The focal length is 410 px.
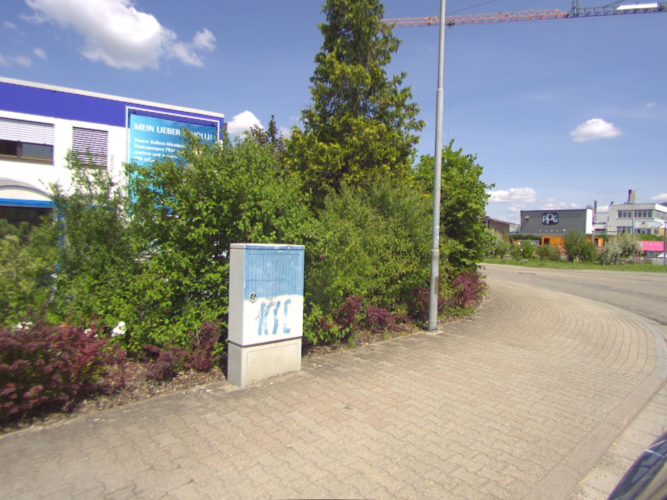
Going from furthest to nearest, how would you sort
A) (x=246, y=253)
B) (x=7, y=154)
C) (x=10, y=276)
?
(x=7, y=154), (x=10, y=276), (x=246, y=253)

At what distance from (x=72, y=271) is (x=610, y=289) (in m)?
14.3

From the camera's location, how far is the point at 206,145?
5.15 m

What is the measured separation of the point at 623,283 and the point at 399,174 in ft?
34.3

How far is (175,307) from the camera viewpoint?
5.15 metres

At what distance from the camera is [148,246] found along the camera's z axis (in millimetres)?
5466

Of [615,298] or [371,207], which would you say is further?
[615,298]

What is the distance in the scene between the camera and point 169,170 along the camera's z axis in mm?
4916

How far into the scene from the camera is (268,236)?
4622 millimetres

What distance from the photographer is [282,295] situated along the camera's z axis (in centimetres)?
434

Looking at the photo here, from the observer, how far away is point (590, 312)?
857cm

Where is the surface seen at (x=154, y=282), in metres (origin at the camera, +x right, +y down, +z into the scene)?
(-2.08, 0.36, 4.78)

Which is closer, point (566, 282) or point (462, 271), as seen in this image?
point (462, 271)

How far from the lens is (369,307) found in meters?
6.88

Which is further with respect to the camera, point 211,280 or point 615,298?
point 615,298

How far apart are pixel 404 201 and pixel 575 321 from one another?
370cm

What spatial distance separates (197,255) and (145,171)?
1181 mm

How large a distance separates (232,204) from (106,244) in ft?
7.65

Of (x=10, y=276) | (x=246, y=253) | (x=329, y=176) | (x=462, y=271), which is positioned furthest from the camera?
(x=329, y=176)

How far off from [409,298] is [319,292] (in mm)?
2596

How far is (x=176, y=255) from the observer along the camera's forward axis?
15.8 feet

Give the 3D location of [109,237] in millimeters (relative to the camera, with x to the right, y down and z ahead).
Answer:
(-3292, -182, 6020)

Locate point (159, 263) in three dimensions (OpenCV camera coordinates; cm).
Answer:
(-215, 16, 506)
